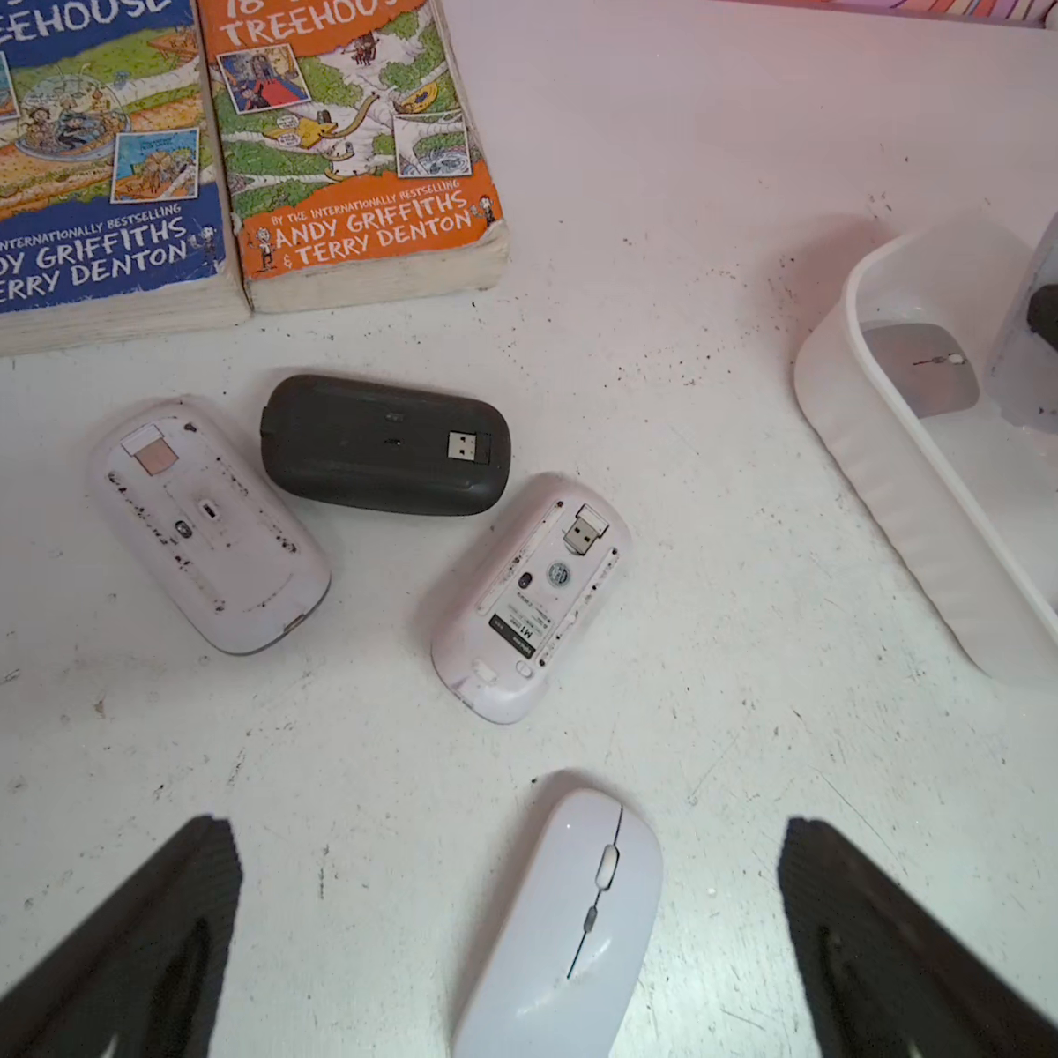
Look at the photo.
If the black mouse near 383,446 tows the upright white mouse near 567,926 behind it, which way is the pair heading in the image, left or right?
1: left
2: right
1
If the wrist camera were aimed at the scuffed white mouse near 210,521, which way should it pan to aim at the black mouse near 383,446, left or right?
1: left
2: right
2
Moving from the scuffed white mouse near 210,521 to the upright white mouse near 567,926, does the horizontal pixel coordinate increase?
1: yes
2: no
1
